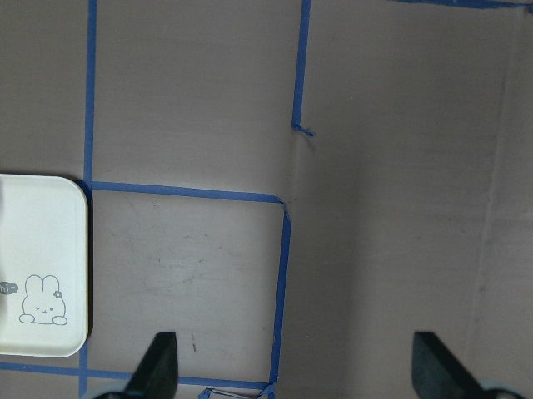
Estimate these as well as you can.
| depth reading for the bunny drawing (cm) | 47 |
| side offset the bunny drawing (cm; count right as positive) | -29 |
